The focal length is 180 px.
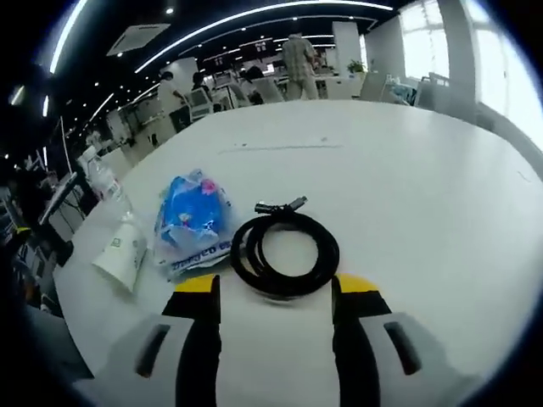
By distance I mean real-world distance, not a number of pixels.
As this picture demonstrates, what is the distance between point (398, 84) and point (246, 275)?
3.160m

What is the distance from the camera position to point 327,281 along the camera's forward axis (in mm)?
147

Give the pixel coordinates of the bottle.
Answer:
[105, 183]

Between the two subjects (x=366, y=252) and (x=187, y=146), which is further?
(x=187, y=146)

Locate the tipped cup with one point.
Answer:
(121, 251)

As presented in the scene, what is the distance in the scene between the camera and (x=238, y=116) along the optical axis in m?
0.749

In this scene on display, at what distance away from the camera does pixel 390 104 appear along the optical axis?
684 millimetres

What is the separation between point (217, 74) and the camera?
2725 mm

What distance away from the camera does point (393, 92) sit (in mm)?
1828

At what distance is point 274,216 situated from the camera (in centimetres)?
20.9

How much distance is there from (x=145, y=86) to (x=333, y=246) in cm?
678.4

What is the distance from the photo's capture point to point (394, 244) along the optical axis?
168 mm

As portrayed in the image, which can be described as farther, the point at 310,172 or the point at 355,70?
the point at 355,70

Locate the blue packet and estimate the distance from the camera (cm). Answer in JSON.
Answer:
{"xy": [193, 219], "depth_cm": 19.7}

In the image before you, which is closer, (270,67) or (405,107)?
(405,107)

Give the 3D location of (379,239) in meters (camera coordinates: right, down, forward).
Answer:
(0.120, 0.046, 0.178)

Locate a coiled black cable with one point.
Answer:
(286, 253)

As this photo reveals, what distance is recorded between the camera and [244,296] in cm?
15.7

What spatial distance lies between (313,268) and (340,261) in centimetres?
3.4

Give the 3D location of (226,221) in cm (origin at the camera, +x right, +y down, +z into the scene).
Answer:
(-5.9, 2.6, 21.0)
